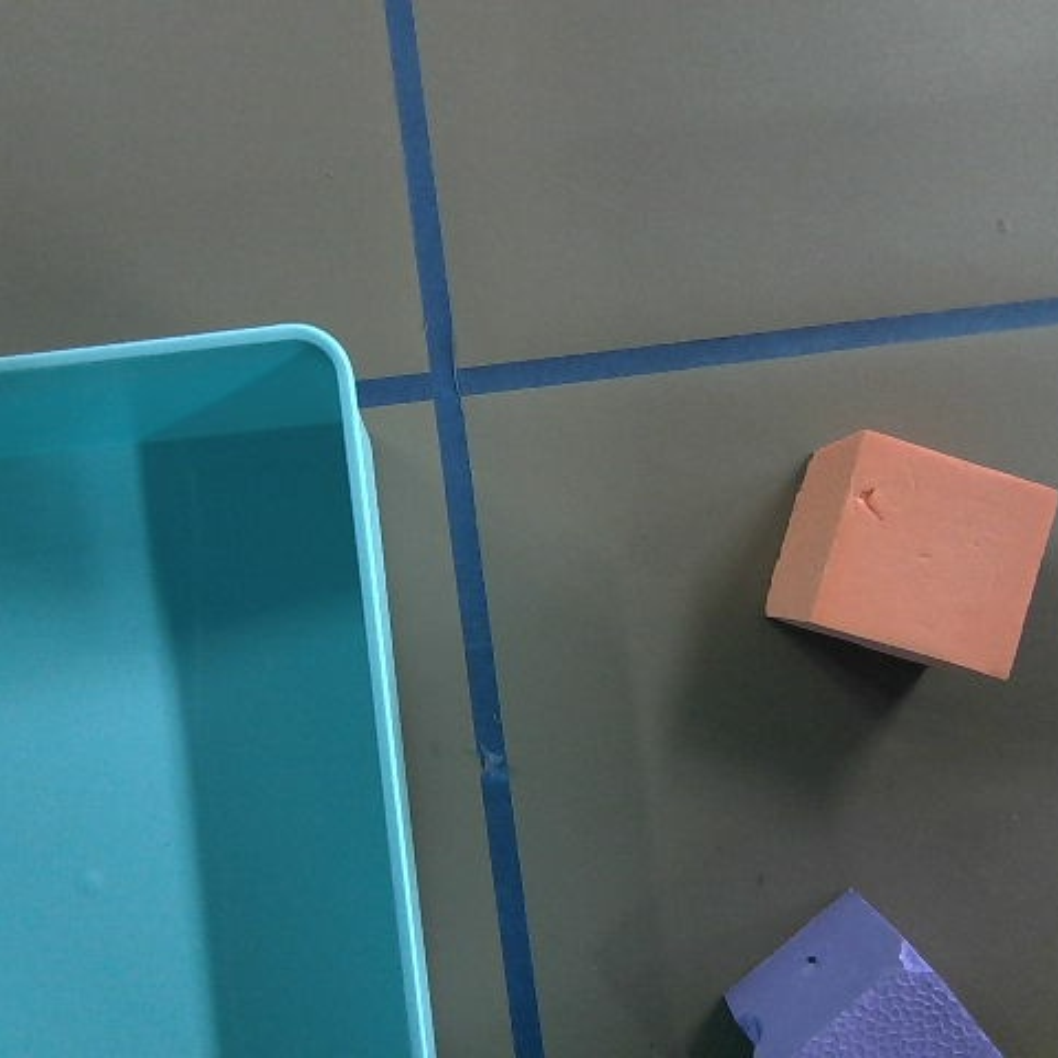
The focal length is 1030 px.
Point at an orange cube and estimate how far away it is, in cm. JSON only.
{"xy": [915, 545], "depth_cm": 30.9}
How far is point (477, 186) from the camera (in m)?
0.367
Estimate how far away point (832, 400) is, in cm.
36.9
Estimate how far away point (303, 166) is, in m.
0.366
